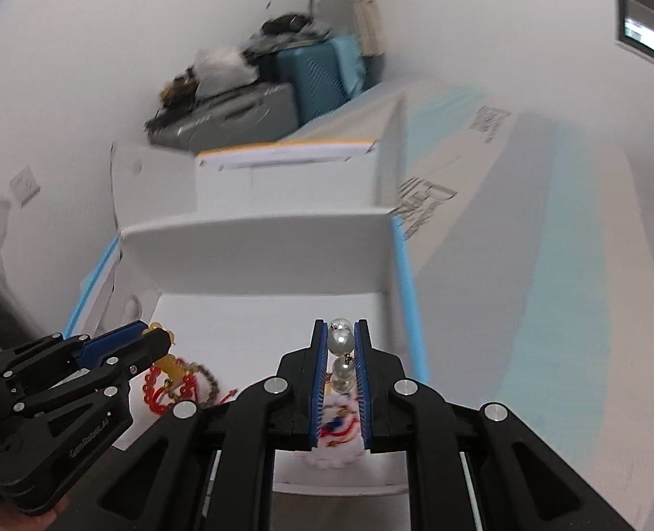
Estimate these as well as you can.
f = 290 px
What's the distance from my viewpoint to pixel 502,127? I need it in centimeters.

70.4 centimeters

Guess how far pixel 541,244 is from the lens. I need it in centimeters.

38.5 centimeters

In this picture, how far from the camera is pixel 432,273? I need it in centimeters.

36.8 centimeters

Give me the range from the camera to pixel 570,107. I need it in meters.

0.653 meters

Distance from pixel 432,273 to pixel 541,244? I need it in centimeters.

21.7 centimeters

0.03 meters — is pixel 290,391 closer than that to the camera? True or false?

False

